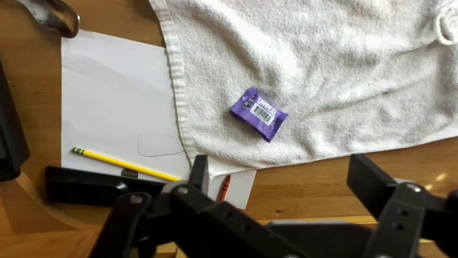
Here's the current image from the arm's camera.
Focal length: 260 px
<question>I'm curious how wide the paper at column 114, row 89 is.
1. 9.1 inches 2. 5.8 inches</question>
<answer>2</answer>
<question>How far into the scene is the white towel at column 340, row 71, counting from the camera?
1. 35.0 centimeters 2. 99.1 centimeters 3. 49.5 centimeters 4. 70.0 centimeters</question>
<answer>1</answer>
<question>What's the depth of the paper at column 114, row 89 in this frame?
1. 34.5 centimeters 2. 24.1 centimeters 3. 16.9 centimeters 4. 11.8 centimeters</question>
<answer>1</answer>
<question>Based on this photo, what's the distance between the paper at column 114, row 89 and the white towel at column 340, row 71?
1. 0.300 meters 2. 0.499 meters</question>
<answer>1</answer>
